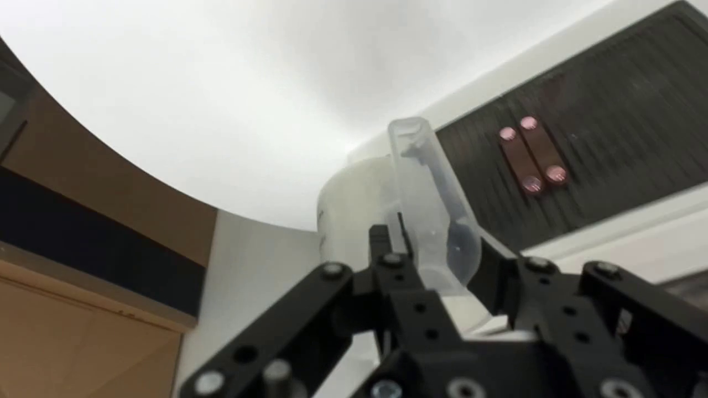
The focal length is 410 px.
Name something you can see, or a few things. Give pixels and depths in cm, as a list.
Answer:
- jug (354, 204): 19.2 cm

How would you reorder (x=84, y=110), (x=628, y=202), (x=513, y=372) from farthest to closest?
(x=84, y=110), (x=628, y=202), (x=513, y=372)

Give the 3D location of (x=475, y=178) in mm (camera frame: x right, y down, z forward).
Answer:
(134, -25, 454)

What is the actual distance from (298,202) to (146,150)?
248mm

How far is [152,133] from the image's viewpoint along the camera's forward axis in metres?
0.565

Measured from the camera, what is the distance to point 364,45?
47.7 cm

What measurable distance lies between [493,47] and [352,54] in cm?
17.0

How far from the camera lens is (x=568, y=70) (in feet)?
1.458

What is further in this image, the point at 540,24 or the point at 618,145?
the point at 540,24

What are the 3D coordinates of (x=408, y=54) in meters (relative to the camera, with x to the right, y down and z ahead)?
(0.063, -0.176, 0.488)

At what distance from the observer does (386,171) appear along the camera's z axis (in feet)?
0.658

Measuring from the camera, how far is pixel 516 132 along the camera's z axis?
0.449 meters

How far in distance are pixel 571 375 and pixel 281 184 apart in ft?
2.036

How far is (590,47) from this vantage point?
440 mm

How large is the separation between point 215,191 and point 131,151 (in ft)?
0.450

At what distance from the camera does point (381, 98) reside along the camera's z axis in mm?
536

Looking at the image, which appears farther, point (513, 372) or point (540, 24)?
point (540, 24)

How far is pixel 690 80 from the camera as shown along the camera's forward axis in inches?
14.27
